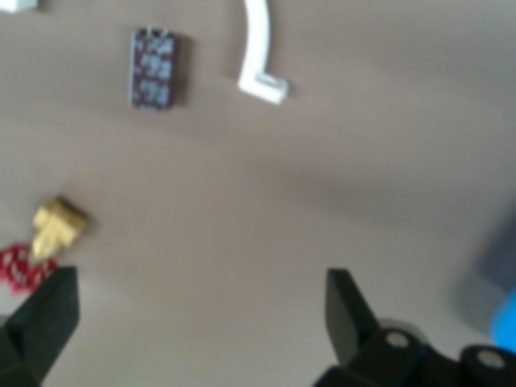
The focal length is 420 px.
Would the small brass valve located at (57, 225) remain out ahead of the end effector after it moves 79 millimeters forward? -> yep
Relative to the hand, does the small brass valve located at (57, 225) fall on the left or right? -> left
